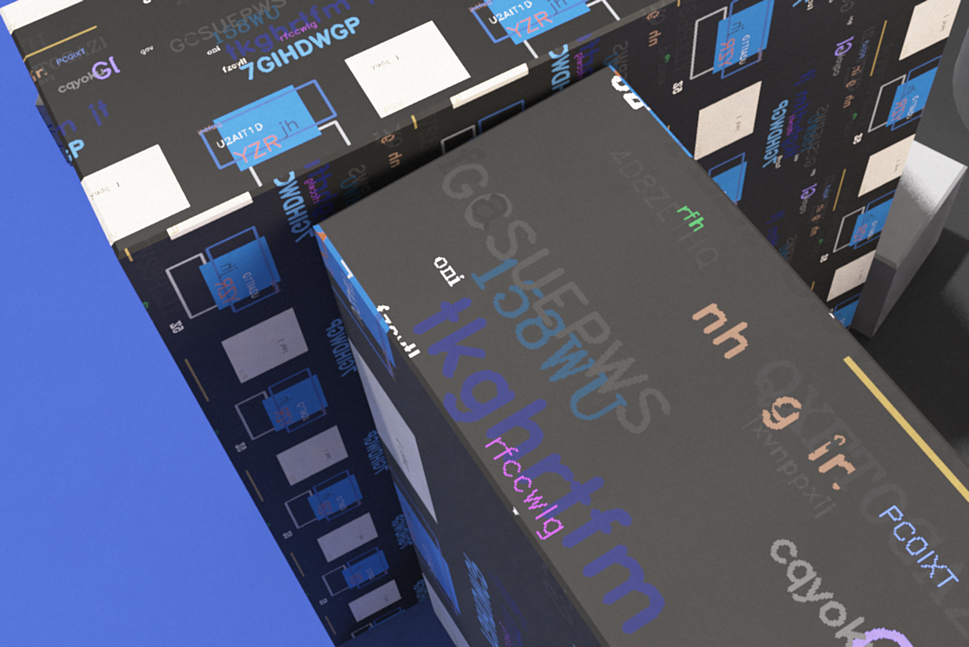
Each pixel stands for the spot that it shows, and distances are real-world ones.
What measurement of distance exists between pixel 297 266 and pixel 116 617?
211mm

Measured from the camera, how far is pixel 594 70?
238mm

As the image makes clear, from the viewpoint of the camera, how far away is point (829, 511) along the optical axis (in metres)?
0.195

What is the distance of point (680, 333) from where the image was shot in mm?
211

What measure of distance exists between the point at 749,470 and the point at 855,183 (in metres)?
0.147

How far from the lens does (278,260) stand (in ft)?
0.777

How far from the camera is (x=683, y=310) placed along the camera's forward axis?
213 mm

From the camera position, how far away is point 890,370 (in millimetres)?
434

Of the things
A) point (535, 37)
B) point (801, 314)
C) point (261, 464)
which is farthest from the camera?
point (261, 464)

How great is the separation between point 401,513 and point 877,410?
16.9 centimetres

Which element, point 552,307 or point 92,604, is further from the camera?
point 92,604

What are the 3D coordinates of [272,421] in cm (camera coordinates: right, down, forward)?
(-4.3, 2.0, 28.0)

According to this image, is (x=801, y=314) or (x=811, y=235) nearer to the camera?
(x=801, y=314)

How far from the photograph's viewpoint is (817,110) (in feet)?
0.948

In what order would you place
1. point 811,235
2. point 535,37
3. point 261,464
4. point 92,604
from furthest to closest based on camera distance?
point 92,604 > point 811,235 > point 261,464 > point 535,37

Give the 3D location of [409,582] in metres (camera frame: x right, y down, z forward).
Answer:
(-0.021, 0.073, 0.390)

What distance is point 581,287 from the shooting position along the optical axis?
0.216 m

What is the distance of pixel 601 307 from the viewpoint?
0.702ft

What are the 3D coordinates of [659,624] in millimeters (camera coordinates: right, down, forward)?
(24, 41, 189)

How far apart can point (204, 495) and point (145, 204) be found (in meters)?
0.224

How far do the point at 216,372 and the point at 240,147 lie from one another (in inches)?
1.96

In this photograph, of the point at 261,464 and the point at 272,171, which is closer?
the point at 272,171

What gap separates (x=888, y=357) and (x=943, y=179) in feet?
0.194
